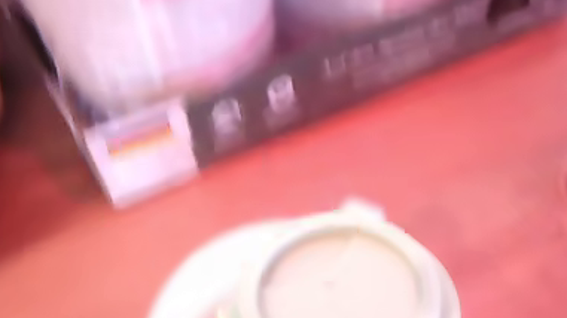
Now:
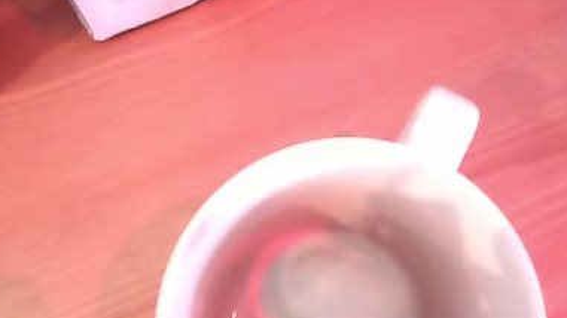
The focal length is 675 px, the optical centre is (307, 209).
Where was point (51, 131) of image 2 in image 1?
[75, 273]
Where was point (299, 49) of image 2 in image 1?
[267, 204]
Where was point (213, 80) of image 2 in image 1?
[201, 229]
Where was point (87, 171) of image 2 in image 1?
[100, 302]
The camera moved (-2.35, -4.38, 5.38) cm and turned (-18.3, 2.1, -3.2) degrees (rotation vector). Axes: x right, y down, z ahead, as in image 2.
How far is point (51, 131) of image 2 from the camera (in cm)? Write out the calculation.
Match in image 1: (75, 273)
Lens distortion: small
Without the rotation = (75, 273) rotated by (18.3, -2.1, 3.2) degrees = (44, 40)
Parallax in y = 40 − 131 = -91 px
Pixels from centre = 40 − 209 = -169 px
Depth = (focal length × move down − pixels from centre × move ahead) ÷ parallax = (675 × (-4.38) − (-169) × 5.38) ÷ (-91) = (-2956.5 − (-909.22)) ÷ (-91) = -2047.28 ÷ (-91) = 22.5 cm
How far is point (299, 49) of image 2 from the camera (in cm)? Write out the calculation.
Match in image 1: (267, 204)
Lens distortion: small
Without the rotation = (267, 204) rotated by (18.3, -2.1, 3.2) degrees = (246, -23)
Parallax in y = -23 − 49 = -72 px
Pixels from centre = -23 − 209 = -232 px
Depth = (focal length × move down − pixels from centre × move ahead) ÷ parallax = (675 × (-4.38) − (-232) × 5.38) ÷ (-72) = (-2956.5 − (-1248.16)) ÷ (-72) = -1708.34 ÷ (-72) = 23.7 cm
